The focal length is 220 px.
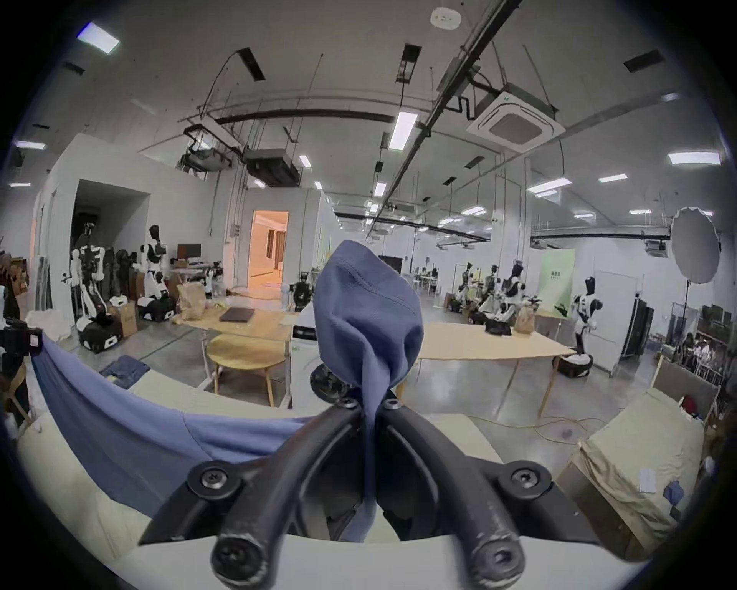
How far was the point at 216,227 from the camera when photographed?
188.81 inches

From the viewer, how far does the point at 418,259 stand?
25.821 ft

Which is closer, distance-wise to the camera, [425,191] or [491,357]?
[491,357]

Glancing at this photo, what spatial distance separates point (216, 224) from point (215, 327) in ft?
17.04

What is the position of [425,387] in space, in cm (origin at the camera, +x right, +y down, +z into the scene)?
(63.7, 102.8, 224.6)

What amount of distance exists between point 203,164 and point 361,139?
4.71 m

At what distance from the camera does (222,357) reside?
4.504ft

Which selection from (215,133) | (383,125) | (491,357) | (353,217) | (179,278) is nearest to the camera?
(491,357)

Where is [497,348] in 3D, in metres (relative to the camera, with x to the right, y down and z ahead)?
(0.963, 0.396, 1.416)

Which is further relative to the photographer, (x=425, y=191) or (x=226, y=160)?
(x=425, y=191)

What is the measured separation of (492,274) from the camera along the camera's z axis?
4630mm

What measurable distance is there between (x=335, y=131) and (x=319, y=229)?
124.71 inches

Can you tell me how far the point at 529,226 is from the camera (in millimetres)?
5145

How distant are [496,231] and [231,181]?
7683 millimetres

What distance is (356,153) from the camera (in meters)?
6.78

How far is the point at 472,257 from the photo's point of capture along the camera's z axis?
21.865 ft

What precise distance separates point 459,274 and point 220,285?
6746 mm

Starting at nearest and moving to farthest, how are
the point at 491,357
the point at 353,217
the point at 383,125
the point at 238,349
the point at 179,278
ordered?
the point at 491,357
the point at 238,349
the point at 179,278
the point at 383,125
the point at 353,217

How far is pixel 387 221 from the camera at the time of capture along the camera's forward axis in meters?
7.66

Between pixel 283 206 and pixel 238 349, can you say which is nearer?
pixel 238 349

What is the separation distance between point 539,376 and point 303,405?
3.10 metres

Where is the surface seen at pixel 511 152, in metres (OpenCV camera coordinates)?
(4.144, -4.143, 4.550)

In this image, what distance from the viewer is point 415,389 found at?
7.219 ft
